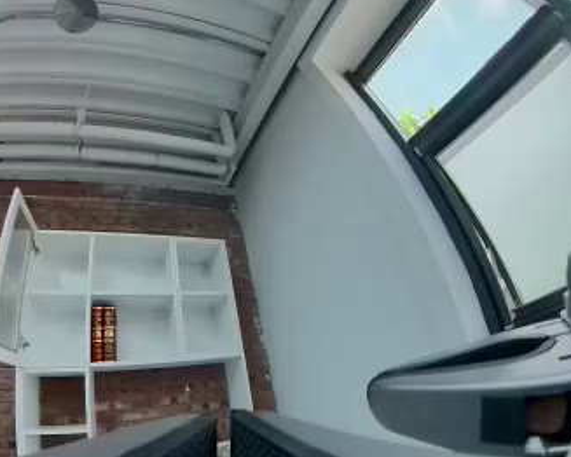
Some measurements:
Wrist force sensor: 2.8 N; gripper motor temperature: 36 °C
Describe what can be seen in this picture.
A tilted view of a room shows a mostly empty white shelving unit holding something red and gold, a pale side wall with a dark-framed window, white pipes along the ceiling, and gripper parts at the bottom.
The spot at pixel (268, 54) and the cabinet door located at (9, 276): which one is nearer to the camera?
the cabinet door located at (9, 276)
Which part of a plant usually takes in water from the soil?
The roots
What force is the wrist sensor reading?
2.8 N
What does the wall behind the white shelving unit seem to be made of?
The wall behind the shelving unit seems to be made of brick.
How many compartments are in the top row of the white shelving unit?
There are three compartments in the top row.
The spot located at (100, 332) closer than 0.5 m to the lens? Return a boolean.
false
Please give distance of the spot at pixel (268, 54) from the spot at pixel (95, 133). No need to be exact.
about 1.1 m
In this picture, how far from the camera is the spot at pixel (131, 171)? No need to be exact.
about 1.6 m
